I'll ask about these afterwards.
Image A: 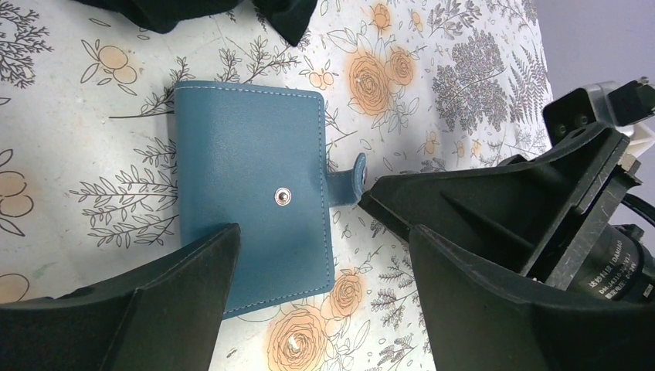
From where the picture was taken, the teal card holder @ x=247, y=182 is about 0.150 meters away.
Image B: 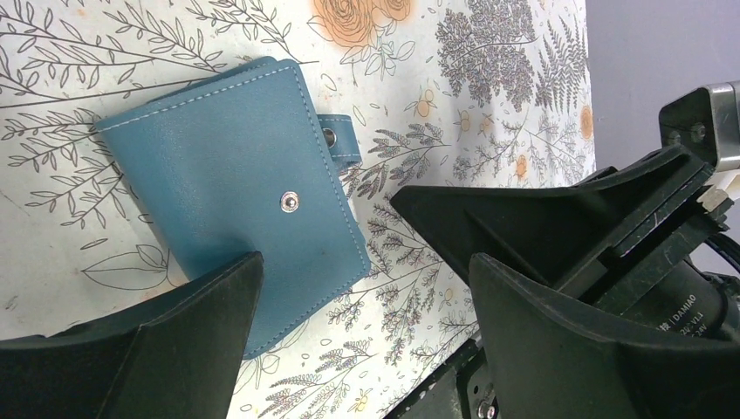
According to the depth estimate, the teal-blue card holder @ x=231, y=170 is 0.135 meters from the camera.
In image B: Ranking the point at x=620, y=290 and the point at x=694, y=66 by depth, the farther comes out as the point at x=694, y=66.
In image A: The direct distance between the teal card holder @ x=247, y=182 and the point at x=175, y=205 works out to 0.034 meters.
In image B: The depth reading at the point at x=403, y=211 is 0.182 meters.
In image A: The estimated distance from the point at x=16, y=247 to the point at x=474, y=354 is 0.151 meters.
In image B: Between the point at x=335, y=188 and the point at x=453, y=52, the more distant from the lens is the point at x=453, y=52.
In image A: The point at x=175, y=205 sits 0.148 meters from the camera.
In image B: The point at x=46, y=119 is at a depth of 0.118 meters.
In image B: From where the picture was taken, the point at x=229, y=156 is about 0.134 meters away.
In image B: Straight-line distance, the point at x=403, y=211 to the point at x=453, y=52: 0.142 meters.
